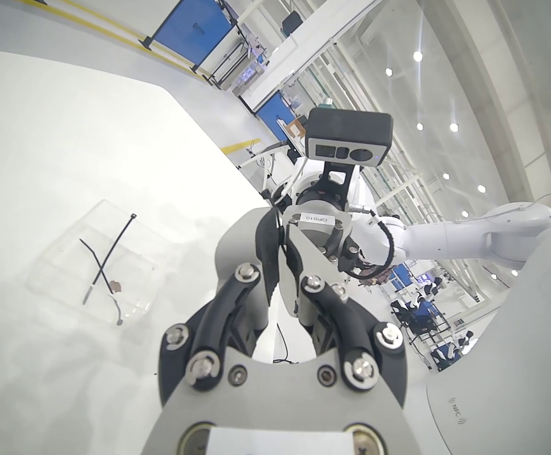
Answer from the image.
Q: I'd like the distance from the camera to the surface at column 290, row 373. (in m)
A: 0.059 m.
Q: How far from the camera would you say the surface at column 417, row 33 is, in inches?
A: 139.7 in.
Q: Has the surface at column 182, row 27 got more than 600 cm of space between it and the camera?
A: Nope.
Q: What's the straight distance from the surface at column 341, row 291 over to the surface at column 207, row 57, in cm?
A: 474.7 cm.
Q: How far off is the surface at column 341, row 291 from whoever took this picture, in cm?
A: 8.4 cm.
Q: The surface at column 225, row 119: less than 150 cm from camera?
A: Nope.
